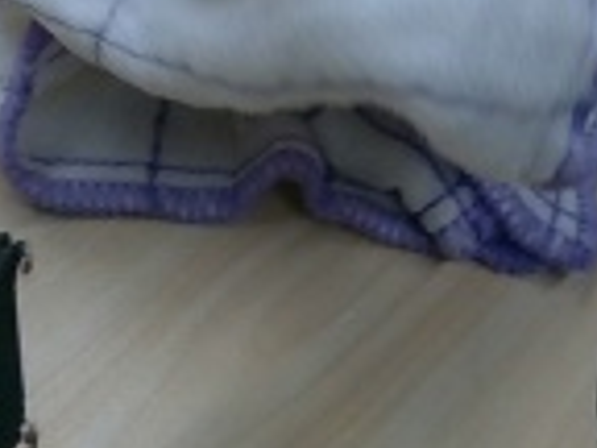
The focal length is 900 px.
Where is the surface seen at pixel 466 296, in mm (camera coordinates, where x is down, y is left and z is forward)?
(14, -31, 173)

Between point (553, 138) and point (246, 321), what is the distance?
6.1 cm

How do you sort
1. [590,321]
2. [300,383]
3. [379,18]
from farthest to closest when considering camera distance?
[590,321] > [300,383] > [379,18]

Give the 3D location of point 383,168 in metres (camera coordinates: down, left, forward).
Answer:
(-0.011, -0.016, 0.175)

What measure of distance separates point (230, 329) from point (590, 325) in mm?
70

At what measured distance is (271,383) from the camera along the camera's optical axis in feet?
0.504

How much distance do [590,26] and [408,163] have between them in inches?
2.01

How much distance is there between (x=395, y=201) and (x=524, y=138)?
0.047 m

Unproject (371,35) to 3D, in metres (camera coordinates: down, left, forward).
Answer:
(-0.027, -0.010, 0.130)

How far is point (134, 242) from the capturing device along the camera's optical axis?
165 millimetres

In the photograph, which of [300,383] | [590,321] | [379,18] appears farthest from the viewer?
[590,321]

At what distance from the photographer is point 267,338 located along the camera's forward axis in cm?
15.9

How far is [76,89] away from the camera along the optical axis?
0.166 meters

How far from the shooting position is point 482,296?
17.4 centimetres

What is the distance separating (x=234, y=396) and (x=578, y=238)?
0.075 metres

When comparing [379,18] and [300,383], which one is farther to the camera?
[300,383]

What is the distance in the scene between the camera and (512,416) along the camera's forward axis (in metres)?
0.160

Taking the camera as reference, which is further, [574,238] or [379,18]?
[574,238]

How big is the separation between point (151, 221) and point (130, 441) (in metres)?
0.043

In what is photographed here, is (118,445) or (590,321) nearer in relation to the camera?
(118,445)

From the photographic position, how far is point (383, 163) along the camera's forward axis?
0.175m

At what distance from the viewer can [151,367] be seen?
15.1 centimetres

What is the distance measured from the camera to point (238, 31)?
0.140 metres
